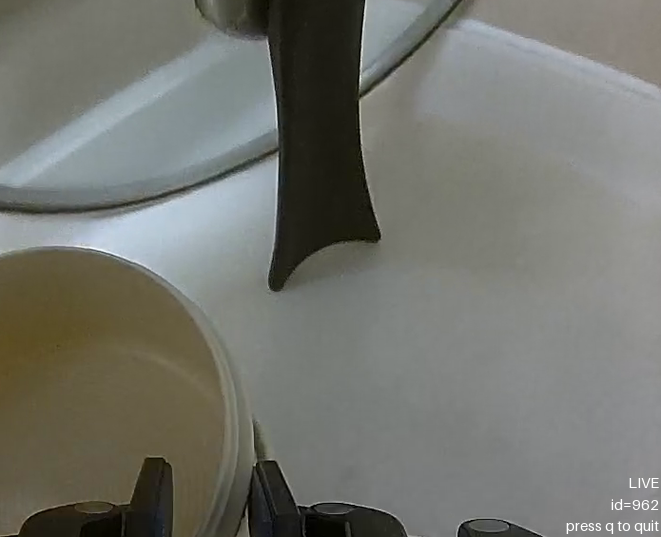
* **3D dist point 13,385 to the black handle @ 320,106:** 0.159 m.
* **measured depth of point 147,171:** 0.373 m.
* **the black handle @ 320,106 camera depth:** 0.275 m.
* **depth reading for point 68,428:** 0.176 m.
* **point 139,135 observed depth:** 0.367 m.
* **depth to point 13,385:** 0.180 m.
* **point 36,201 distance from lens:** 0.327 m.
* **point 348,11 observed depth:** 0.244 m.
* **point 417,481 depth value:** 0.263 m.
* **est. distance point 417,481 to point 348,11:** 0.175 m.
